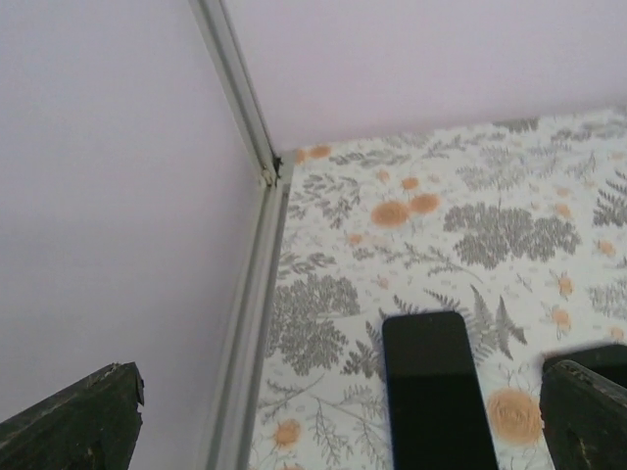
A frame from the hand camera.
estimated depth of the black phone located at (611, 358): 309mm
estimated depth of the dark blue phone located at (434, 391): 325mm
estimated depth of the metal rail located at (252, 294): 456mm
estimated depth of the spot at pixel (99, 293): 274mm
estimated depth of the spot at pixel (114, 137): 301mm
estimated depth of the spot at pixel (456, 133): 546mm
